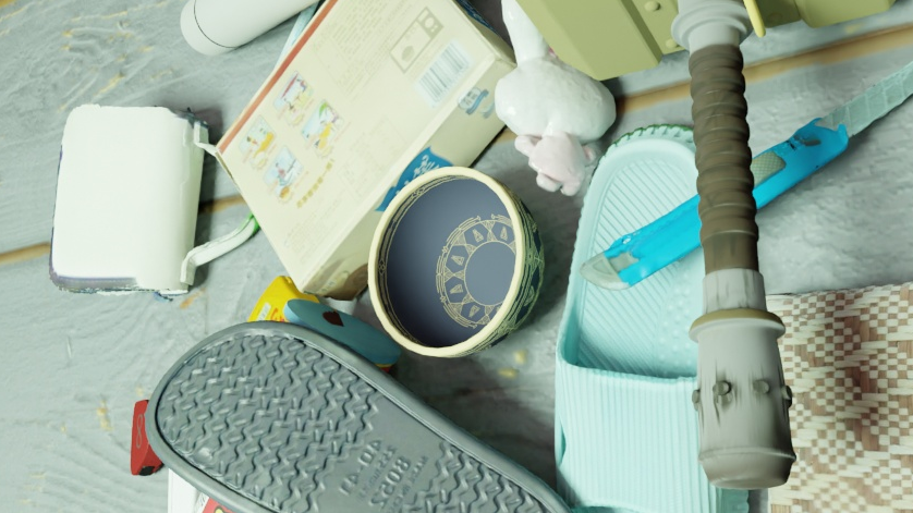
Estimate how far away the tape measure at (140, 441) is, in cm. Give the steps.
Endpoints: (135, 402), (152, 474)
Real size ≈ 5.8 cm
Size in the image = sqrt((152 - 135)^2 + (474 - 402)^2) = 74 px
Focal length ≈ 1000 px
Distance = focal length * real size / size in the image = 1000 * 5.8 / 74 = 78.4 cm
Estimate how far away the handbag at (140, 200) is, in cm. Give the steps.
Endpoints: (52, 222), (257, 222)
Real size ≈ 16.2 cm
Size in the image = 257 - 52 = 205 px
Distance = focal length * real size / size in the image = 1000 * 16.2 / 205 = 79.0 cm
